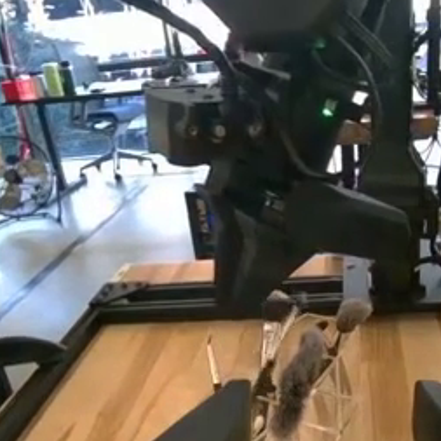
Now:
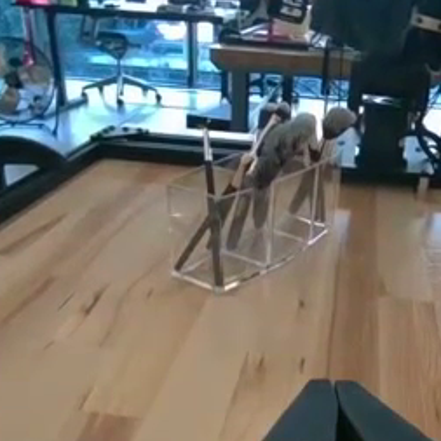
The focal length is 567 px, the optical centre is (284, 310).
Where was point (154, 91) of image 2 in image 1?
[149, 160]
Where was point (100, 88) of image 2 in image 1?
[97, 166]
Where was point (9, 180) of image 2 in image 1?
[12, 385]
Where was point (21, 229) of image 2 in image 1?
out of view
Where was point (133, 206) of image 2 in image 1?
[143, 399]
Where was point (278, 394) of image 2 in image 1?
out of view
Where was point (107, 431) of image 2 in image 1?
out of view
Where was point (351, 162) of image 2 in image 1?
[365, 294]
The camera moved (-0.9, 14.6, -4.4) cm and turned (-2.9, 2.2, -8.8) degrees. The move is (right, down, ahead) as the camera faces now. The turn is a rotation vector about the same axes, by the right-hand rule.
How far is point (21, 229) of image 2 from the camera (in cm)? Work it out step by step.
In image 1: out of view, so can't triangulate
Depth by eye ≈ 53.6 cm
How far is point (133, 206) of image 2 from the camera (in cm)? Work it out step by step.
In image 1: (143, 399)
Lens distortion: small
Corrected for the turn = (143, 399) rotated by (2.9, -2.2, 8.8) degrees = (111, 346)
Disparity in y = 346 - 206 = 140 px
Pixels from centre = 346 - 310 = 36 px
Depth = (focal length × move down - pixels from centre × move ahead) / disparity = (567 × 14.6 - 36 × (-4.4)) / 140 = (8278.2 - (-158.4)) / 140 = 8436.6 / 140 = 60.3 cm
